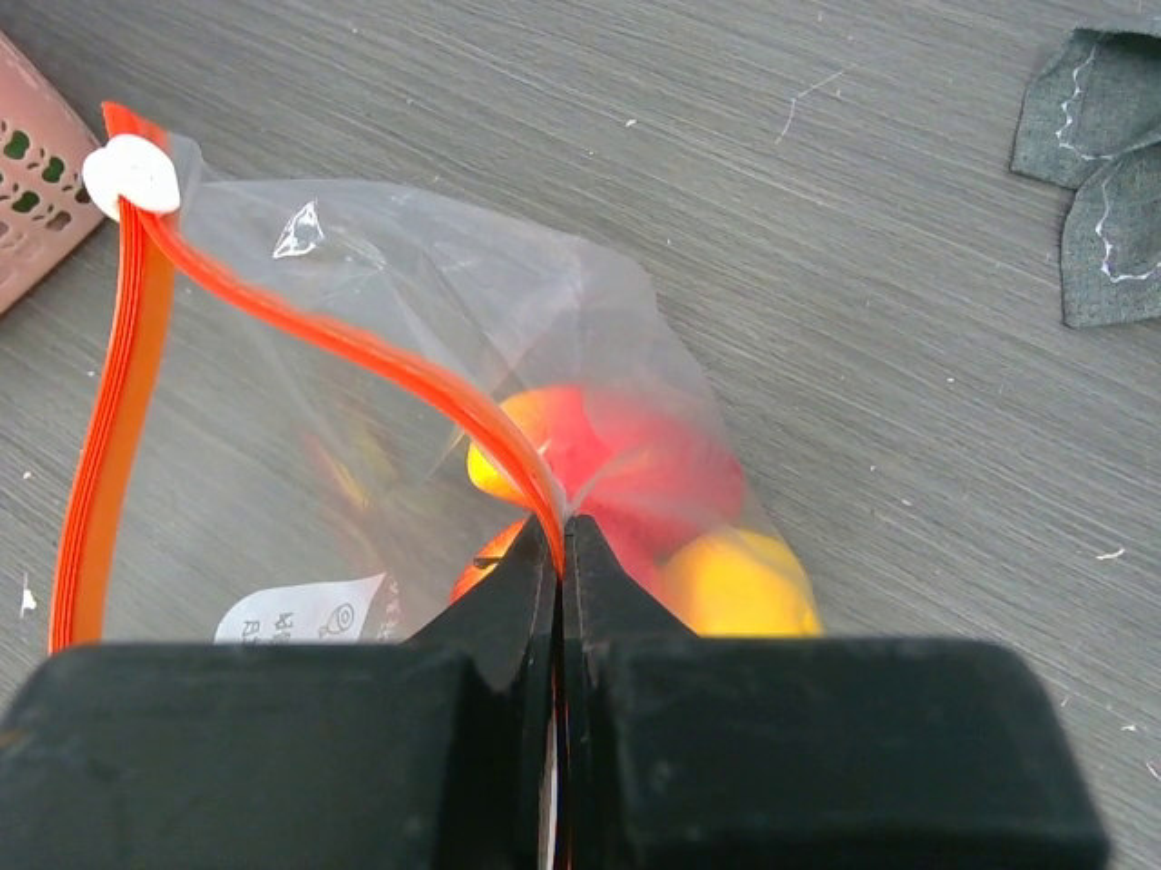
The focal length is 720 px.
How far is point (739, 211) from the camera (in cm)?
37.1
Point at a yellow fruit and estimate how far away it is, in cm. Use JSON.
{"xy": [755, 570], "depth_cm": 31.4}
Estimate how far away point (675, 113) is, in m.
0.389
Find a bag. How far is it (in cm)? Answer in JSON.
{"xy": [292, 506], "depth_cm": 36.7}
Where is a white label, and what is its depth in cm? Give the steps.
Position in the image: (312, 611)
Opposite edges: (218, 626), (369, 607)
Size in the image = sqrt((369 - 218)^2 + (626 - 607)^2) = 152 px
True size: about 7.8 cm
Depth = focal length * true size / size in the image = 720 * 7.8 / 152 = 36.9 cm
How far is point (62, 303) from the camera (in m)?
0.413
